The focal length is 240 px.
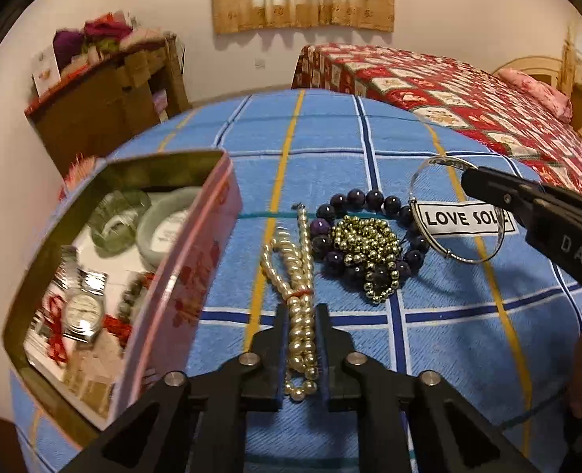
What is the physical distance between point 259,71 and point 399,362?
7.446 feet

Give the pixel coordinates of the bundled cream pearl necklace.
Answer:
[297,289]

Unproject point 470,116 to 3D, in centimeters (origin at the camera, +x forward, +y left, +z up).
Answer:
(31.9, -32.6, 22.7)

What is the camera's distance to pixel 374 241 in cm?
13.9

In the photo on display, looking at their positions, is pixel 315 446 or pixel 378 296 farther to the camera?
pixel 378 296

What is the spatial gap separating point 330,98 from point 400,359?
0.325m

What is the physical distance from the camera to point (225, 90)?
6.080 ft

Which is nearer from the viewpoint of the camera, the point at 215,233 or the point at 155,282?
the point at 155,282

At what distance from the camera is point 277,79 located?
6.100ft

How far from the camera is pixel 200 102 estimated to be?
188.4cm

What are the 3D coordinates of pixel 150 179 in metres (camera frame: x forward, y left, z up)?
(0.192, 0.128, 0.053)

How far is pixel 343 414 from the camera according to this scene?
91 millimetres

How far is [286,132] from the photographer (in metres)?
0.247

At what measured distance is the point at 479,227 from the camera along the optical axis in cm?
15.2

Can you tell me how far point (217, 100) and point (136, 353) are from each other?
2.319 meters

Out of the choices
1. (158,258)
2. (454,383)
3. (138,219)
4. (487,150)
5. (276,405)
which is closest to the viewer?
(276,405)

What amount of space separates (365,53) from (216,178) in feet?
3.180

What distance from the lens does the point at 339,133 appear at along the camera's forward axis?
23.8cm
